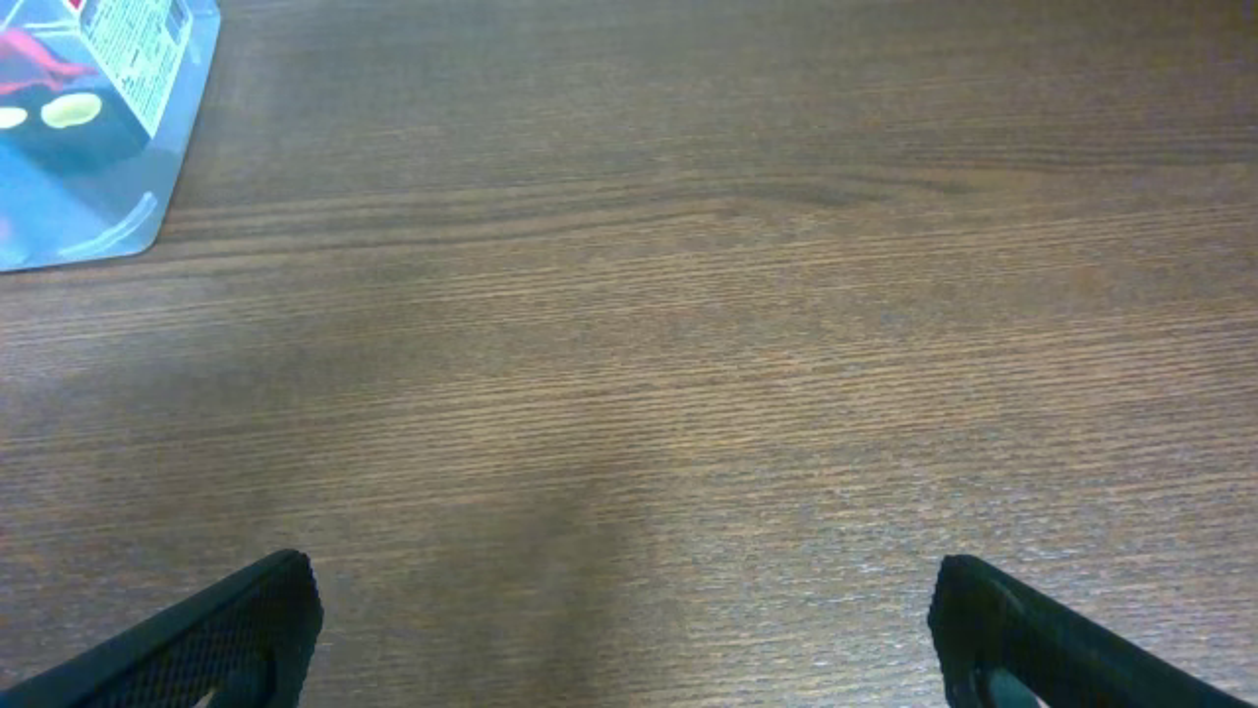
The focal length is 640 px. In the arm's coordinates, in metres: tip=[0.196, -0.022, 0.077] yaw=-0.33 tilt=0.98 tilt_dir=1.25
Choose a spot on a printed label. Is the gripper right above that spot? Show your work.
Printed label: at (146, 30)
Going straight down, the gripper lands at: (628, 656)
Error right in the picture: about -0.191 m
Error up in the picture: about 0.218 m
Picture right, in the arm's axes = (cos(yaw), sin(yaw)) = (cos(-0.33), sin(-0.33)) = (0.946, -0.324)
Picture up, in the arm's axes = (-sin(yaw), cos(yaw)) = (0.324, 0.946)
Move = error right * picture right + error up * picture up = -0.191 * (0.946, -0.324) + 0.218 * (0.324, 0.946) = (-0.110, 0.268) m
New position = tip + move = (0.196, -0.022) + (-0.110, 0.268) = (0.086, 0.246) m
Distance to move = sqrt((-0.110)^2 + 0.268^2) = 0.290 m
Lined up (within 0.02 m)? 0.290 >= 0.02, so no
